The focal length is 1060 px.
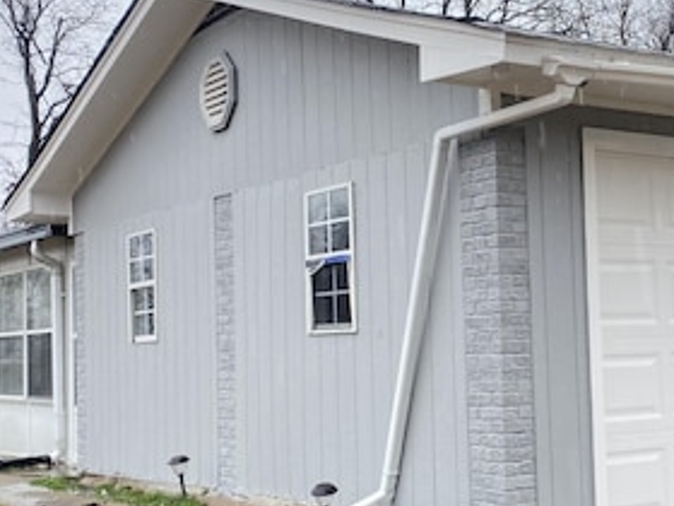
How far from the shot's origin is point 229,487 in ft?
28.8

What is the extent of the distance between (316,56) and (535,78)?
249 cm

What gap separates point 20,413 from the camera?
540 inches

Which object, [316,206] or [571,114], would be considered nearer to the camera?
[571,114]

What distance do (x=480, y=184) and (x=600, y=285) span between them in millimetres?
949

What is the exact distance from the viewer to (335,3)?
6.86m

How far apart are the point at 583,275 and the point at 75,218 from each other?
711cm

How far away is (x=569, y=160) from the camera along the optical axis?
6.07m

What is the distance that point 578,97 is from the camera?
5.45 metres

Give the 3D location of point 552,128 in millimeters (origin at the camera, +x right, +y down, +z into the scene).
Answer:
(1238, -716, 6021)

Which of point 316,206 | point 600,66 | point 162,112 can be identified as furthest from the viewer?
point 162,112

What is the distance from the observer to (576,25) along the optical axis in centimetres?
2385

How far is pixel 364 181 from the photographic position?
23.7ft

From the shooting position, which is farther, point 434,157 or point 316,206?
point 316,206

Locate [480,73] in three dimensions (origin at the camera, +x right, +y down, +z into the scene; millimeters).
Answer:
(751, -938, 5527)

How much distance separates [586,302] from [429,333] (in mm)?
992

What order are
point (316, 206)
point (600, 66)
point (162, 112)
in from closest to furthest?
point (600, 66)
point (316, 206)
point (162, 112)

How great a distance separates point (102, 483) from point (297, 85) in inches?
193

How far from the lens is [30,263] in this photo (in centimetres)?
1333

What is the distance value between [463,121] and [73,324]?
23.2 ft

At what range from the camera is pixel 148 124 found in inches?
411

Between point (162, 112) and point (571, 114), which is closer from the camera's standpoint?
point (571, 114)

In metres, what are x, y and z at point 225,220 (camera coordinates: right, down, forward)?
(-0.90, -0.27, 9.00)
